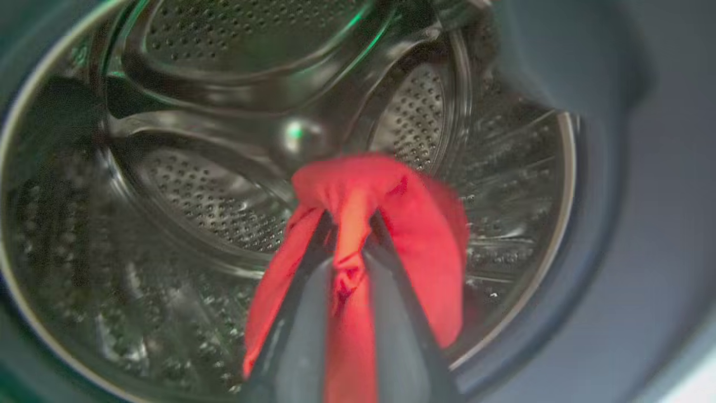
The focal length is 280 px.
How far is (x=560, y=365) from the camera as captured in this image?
18.8 cm

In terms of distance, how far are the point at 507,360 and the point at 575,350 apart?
5.8cm

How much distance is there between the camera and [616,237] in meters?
0.159

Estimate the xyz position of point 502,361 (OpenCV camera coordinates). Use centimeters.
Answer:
(12.3, 14.0, 22.7)

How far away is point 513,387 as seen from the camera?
207 millimetres

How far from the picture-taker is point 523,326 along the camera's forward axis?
230 millimetres

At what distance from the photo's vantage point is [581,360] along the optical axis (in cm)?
17.6

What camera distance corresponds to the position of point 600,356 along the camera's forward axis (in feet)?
0.543

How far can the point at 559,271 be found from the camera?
0.698 ft

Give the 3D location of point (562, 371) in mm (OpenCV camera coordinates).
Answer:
(143, 123, 184)

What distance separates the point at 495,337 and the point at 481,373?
0.033m

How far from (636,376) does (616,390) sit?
0.054 ft

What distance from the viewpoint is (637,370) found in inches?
5.68
